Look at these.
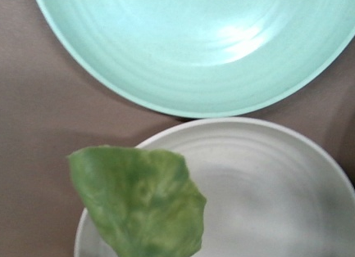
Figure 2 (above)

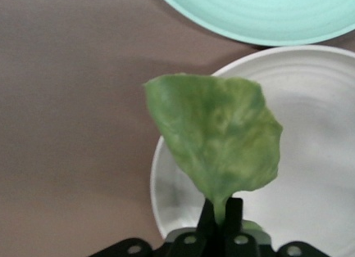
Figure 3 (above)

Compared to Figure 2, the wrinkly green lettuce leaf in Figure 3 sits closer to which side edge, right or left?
right
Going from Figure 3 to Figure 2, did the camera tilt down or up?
up
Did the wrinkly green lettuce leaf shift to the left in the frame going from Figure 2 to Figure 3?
no
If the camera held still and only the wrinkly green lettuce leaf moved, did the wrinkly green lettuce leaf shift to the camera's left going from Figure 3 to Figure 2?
yes
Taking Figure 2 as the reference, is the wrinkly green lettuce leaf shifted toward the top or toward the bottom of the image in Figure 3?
toward the top
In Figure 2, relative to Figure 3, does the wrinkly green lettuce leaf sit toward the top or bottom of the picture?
bottom
